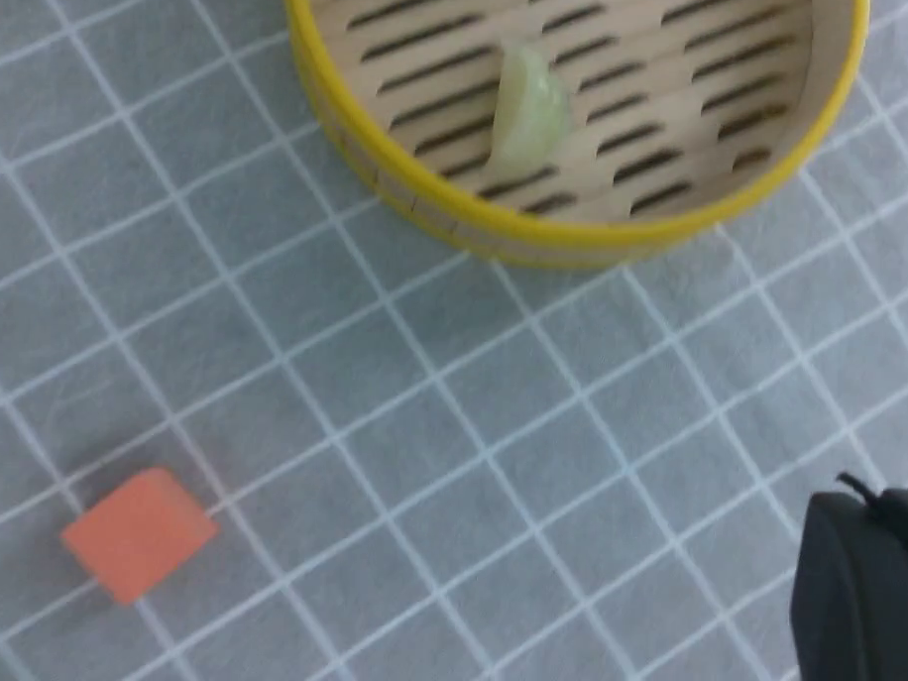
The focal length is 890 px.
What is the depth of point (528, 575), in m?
0.371
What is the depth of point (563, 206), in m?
0.356
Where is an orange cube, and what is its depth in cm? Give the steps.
Position in the image: (134, 538)
Edge pixels: (109, 494), (171, 572)
Apparent size = √((171 − 109)² + (572 − 494)²) = 100 px
Real size ≈ 3.5 cm
Distance = focal length × real size / apparent size = 890 × 3.5 / 100 = 31.1 cm
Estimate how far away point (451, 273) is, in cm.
37.5
